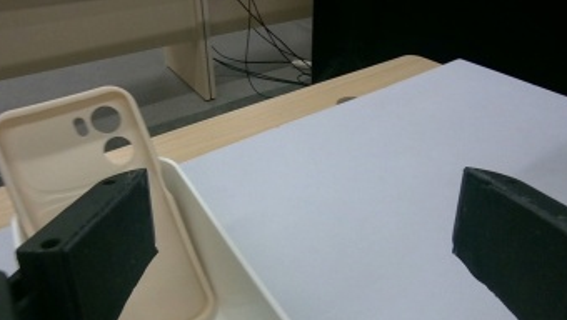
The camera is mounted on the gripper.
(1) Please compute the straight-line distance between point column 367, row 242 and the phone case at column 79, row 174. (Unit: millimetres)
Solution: I'd say 229 mm.
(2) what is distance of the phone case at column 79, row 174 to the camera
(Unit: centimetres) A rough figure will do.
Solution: Looks like 22 cm.
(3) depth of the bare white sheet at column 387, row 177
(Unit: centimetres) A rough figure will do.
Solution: It's 38 cm away.
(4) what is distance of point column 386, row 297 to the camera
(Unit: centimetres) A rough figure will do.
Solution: Somewhere near 27 cm.
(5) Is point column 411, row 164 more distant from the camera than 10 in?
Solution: Yes
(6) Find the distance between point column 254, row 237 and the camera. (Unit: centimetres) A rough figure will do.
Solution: The depth is 31 cm.
